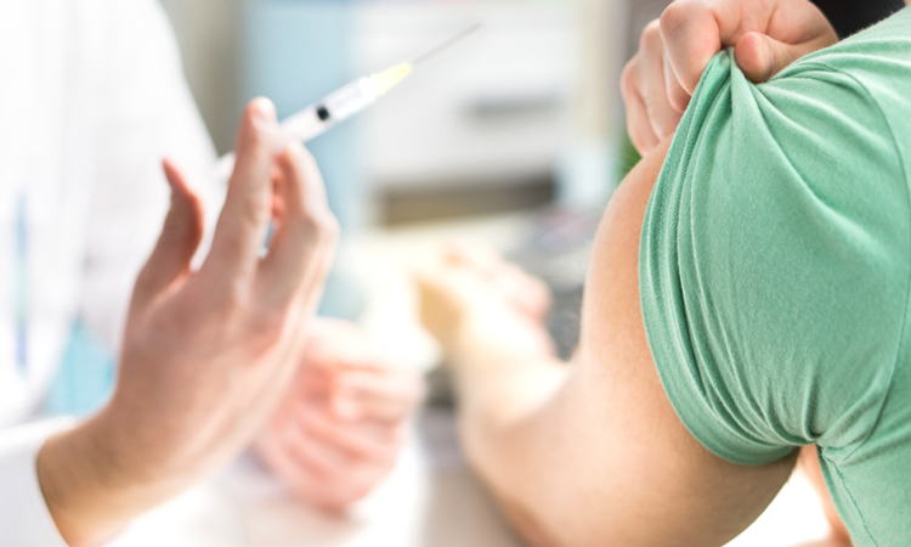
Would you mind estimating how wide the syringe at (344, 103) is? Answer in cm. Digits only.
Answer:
1.2
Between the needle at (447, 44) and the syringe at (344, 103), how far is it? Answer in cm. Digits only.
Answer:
4.9
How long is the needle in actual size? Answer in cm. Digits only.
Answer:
3.2
